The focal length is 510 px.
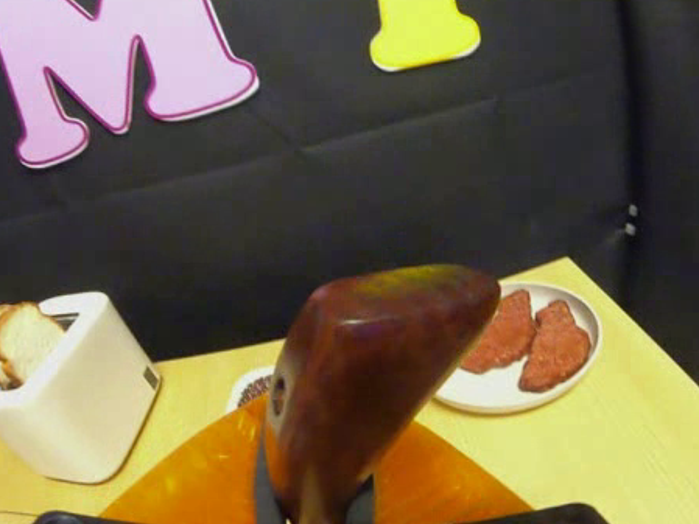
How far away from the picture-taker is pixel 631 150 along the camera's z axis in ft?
2.439

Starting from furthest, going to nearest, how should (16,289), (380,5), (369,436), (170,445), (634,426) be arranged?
(16,289) → (380,5) → (170,445) → (634,426) → (369,436)

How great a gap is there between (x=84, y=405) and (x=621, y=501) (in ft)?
1.627

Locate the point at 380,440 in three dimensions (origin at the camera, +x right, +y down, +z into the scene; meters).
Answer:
(0.006, 0.034, 0.078)

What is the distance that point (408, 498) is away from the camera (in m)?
0.090

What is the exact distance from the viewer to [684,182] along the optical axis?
26.15 inches

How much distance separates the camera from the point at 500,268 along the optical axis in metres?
0.793

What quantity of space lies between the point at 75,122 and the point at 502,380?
61.3 cm

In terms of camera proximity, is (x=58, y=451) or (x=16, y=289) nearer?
(x=58, y=451)

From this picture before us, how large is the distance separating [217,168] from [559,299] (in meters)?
0.458

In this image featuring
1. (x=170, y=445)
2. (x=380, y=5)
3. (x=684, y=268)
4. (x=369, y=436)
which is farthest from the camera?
(x=684, y=268)

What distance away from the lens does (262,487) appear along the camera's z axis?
9.3 centimetres

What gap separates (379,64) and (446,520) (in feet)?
2.033

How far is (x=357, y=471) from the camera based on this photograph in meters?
0.082

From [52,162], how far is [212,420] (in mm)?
431

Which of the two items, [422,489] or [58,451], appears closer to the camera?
[422,489]

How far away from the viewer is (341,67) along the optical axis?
591mm

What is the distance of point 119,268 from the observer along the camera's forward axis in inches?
26.30

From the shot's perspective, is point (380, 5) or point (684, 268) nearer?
point (380, 5)

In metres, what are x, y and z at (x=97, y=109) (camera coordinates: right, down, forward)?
(-0.325, -0.213, 0.556)

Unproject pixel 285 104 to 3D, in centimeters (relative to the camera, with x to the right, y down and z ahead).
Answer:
(-8.0, -22.5, 60.1)

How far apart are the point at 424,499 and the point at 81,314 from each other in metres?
0.509

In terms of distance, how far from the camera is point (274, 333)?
0.765 m
